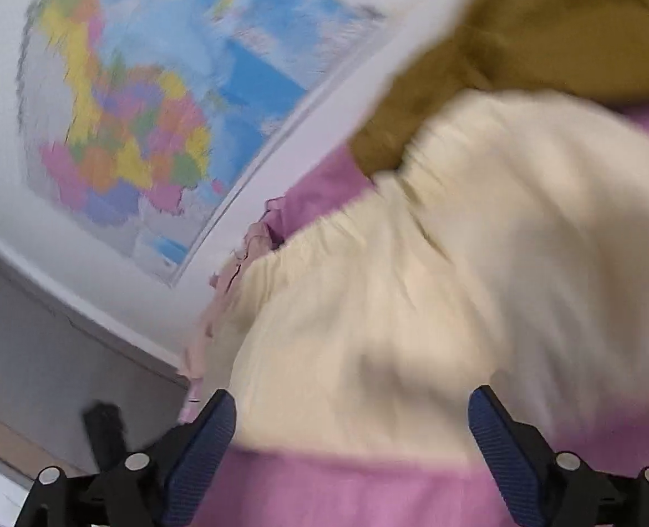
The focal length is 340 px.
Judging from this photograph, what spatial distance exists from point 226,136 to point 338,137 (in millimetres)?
186

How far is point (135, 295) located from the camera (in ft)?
3.464

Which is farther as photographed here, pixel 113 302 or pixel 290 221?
pixel 113 302

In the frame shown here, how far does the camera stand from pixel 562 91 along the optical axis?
0.541ft

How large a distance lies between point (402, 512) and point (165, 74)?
60.9cm

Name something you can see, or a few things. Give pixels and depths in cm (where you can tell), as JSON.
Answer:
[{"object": "coloured map", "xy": [126, 113], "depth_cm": 50.7}, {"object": "olive-brown garment", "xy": [542, 31]}]

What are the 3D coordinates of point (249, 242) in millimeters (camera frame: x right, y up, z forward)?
(-138, 41, 622)

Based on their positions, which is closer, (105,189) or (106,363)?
(105,189)

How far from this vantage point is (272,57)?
1.342 ft

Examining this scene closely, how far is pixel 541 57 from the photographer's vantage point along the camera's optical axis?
172 mm

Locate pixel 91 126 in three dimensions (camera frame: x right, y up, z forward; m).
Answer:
(-0.478, 0.292, 0.537)

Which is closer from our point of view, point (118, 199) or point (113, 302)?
point (118, 199)

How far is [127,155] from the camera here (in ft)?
1.920

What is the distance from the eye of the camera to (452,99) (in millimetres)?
275

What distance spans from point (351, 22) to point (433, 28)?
0.101 meters

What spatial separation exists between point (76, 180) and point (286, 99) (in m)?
0.598

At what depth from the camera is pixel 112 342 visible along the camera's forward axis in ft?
4.363

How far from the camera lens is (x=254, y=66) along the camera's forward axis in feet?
1.394
